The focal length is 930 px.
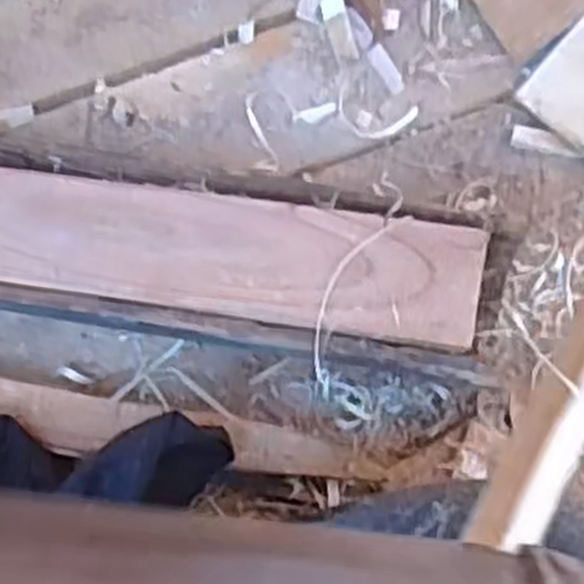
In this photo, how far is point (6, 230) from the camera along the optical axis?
0.471 m

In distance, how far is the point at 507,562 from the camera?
268 millimetres

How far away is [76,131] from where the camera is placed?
0.548 metres

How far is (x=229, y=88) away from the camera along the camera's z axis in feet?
1.857

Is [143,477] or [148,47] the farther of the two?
[148,47]

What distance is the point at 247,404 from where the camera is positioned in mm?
509

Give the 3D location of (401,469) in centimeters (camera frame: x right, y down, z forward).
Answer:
(5.8, 9.4, 49.3)

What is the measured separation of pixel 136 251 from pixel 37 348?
94 mm

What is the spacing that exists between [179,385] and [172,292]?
65 mm

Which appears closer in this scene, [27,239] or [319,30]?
[27,239]

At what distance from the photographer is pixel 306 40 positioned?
0.577 m

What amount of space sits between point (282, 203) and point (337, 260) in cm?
4.2

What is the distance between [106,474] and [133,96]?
0.258m

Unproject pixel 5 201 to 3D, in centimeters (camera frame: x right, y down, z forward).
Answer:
(-14.8, -4.7, 47.5)

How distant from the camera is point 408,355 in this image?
468 millimetres

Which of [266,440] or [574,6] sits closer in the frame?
[266,440]

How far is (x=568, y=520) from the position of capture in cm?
32.4

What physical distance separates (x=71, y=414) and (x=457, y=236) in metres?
0.216

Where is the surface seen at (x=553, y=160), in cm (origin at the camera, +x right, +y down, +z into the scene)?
(14.6, -7.2, 56.6)

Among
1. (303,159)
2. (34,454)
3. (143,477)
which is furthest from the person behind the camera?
(303,159)

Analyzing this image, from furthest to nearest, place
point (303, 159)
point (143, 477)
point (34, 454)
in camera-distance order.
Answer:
point (303, 159) > point (34, 454) > point (143, 477)

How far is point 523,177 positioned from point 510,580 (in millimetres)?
340

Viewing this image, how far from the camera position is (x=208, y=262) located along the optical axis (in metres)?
0.466
